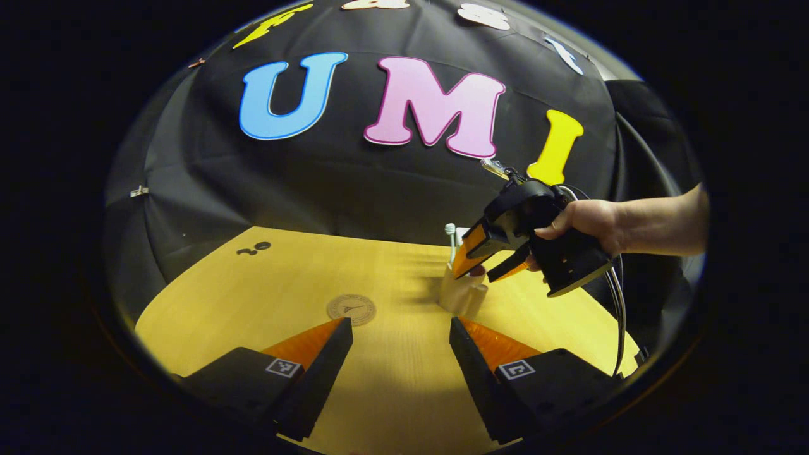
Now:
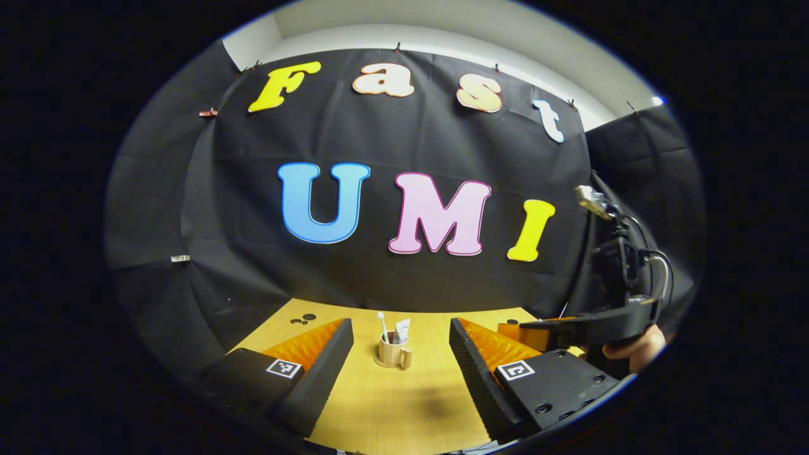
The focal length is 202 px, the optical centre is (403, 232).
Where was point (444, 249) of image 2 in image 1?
[443, 144]
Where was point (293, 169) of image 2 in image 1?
[260, 70]
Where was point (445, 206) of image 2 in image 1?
[445, 92]
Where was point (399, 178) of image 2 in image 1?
[384, 60]
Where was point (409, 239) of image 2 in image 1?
[394, 125]
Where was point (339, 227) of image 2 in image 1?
[301, 116]
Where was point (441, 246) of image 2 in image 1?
[440, 139]
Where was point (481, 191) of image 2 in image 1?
[493, 86]
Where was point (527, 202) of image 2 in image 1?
[551, 111]
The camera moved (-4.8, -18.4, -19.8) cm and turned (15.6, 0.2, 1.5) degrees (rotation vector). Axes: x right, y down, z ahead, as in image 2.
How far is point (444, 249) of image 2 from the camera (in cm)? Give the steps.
Match in image 1: (443, 144)
Lens distortion: too large to triangulate
Depth ≈ 73.4 cm
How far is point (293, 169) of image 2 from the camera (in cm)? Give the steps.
Match in image 1: (260, 70)
Lens distortion: too large to triangulate
Depth ≈ 61.2 cm
